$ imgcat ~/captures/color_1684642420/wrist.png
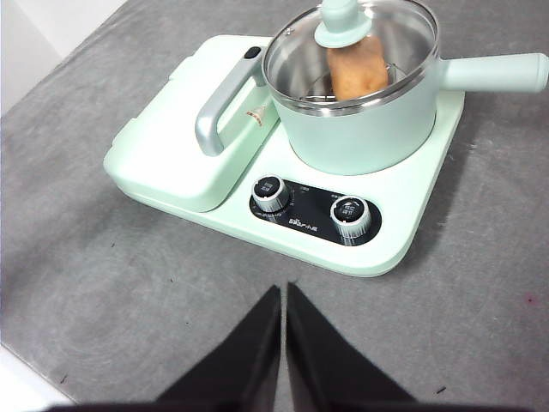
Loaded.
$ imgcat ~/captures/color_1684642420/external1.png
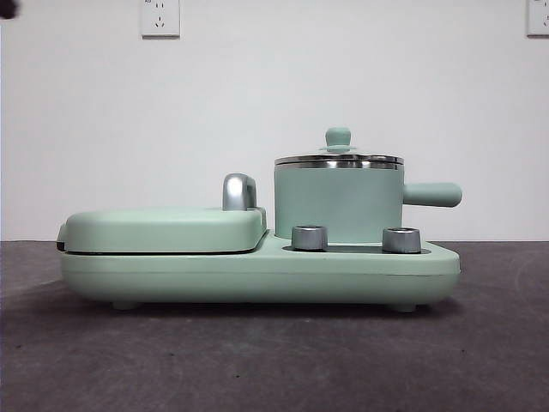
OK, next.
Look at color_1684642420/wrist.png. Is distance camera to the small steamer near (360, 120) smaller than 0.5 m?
Yes

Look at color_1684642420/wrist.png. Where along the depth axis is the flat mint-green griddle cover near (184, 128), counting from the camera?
~0.436 m

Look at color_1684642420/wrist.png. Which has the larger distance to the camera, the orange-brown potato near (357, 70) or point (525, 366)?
The orange-brown potato near (357, 70)

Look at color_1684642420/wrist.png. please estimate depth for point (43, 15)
~1.211 m

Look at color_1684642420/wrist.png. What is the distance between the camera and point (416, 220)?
~0.332 m

